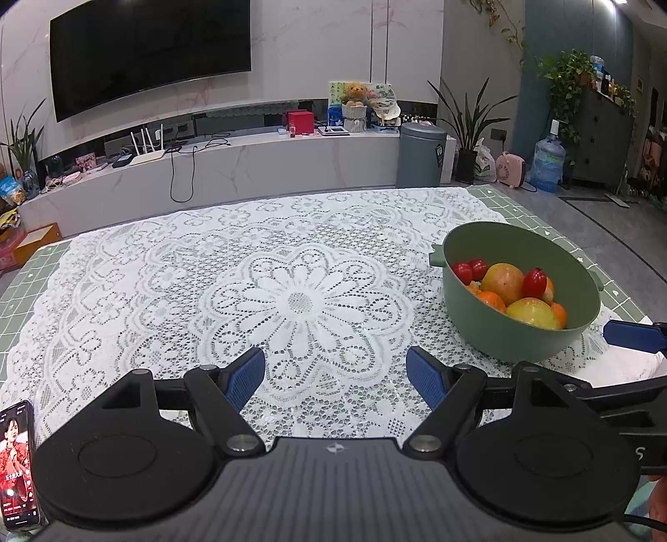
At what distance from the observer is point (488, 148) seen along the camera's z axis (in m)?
2.04

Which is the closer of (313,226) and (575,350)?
(575,350)

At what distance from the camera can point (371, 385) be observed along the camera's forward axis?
274mm

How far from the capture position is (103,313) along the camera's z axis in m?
0.33

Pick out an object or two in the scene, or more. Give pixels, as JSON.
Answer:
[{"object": "phone", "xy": [17, 463]}]

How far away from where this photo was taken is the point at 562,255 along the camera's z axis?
1.049ft

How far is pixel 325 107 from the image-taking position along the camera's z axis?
166.3cm

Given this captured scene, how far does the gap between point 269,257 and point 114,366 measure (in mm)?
257

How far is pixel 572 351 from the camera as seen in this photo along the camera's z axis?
289 mm

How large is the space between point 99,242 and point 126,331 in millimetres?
310

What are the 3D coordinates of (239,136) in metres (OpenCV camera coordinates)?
(-0.549, -0.815, 1.590)

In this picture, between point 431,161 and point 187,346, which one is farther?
point 431,161

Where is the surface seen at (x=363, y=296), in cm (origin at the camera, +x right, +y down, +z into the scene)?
(3.4, 2.1, 37.0)

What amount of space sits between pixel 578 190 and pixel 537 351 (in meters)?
2.88

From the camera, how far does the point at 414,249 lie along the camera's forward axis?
0.46 m

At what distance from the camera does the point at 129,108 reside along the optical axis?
4.182ft

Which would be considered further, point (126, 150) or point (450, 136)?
point (450, 136)

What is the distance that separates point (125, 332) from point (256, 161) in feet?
4.46
